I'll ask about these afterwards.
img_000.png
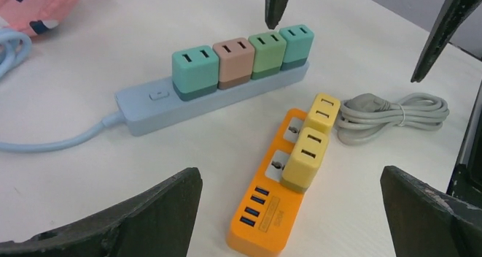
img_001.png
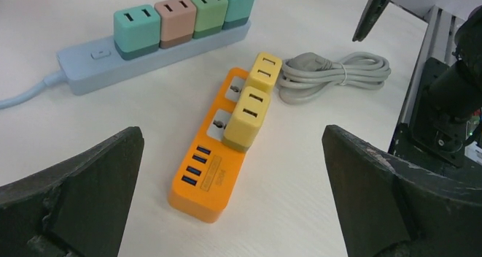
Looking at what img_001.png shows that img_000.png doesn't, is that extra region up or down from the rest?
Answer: down
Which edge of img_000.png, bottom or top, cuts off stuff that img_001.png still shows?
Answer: bottom
